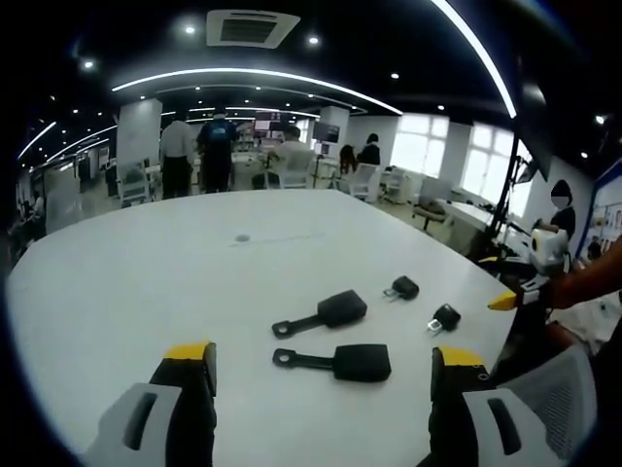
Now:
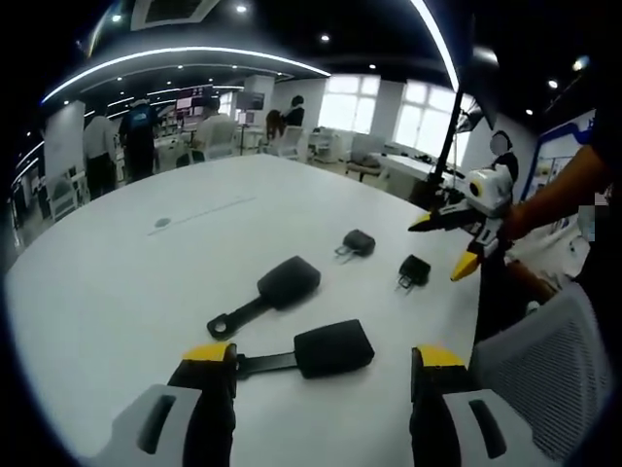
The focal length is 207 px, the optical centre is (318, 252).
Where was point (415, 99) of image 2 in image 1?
[482, 144]
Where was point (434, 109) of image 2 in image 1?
[500, 155]
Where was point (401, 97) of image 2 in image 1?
[469, 141]
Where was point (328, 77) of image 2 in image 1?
[400, 115]
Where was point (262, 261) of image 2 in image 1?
[324, 289]
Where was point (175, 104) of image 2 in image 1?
[253, 123]
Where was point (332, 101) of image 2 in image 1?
[404, 141]
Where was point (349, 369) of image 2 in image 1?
[370, 380]
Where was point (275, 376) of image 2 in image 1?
[314, 372]
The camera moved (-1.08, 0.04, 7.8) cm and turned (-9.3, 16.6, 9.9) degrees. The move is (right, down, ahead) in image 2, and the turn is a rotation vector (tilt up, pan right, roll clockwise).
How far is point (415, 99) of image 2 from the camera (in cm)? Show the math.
In image 1: (482, 144)
Lens distortion: too large to triangulate
Depth by eye: about 337.5 cm
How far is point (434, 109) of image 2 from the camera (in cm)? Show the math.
In image 1: (500, 155)
Lens distortion: too large to triangulate
Depth by eye: about 322.5 cm
